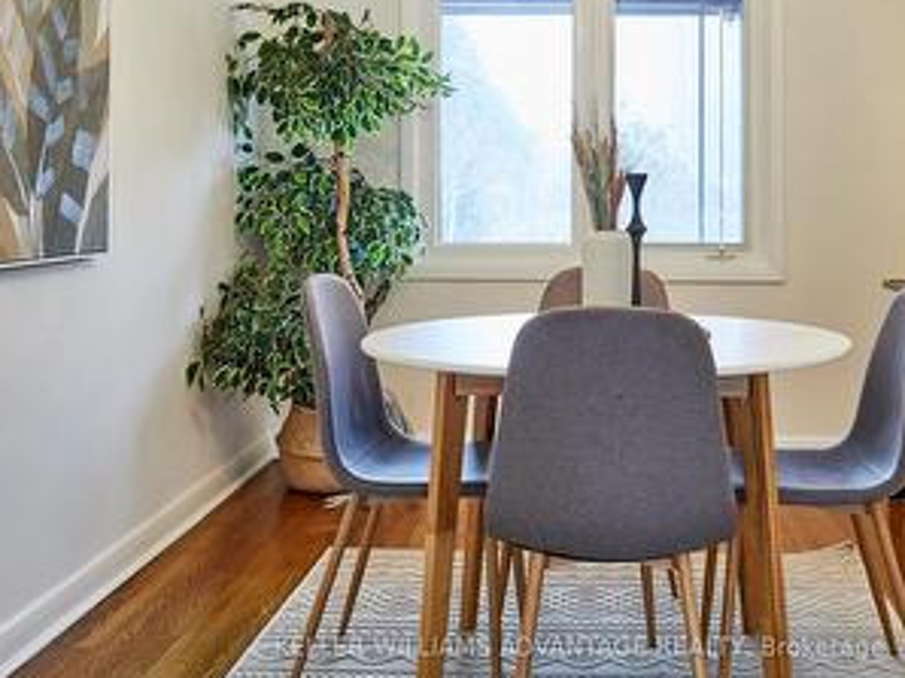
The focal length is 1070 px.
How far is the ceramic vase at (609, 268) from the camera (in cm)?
236.1
